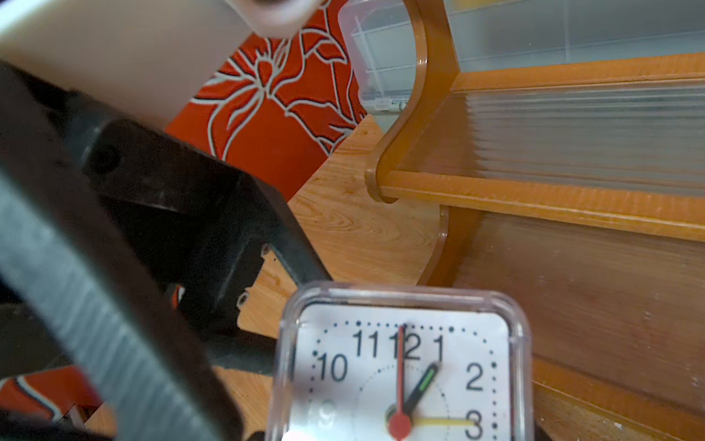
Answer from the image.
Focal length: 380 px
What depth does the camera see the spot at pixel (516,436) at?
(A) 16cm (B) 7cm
(B)
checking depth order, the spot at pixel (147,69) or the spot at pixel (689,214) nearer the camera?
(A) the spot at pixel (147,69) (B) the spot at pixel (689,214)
(A)
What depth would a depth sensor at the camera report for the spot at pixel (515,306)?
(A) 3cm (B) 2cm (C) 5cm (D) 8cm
(D)
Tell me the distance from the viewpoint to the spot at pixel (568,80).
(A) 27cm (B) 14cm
(A)
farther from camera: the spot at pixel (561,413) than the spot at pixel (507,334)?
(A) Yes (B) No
(A)
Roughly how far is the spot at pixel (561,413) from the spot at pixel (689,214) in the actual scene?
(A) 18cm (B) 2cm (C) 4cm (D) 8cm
(A)
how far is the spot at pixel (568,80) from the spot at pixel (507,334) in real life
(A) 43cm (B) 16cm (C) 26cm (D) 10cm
(C)
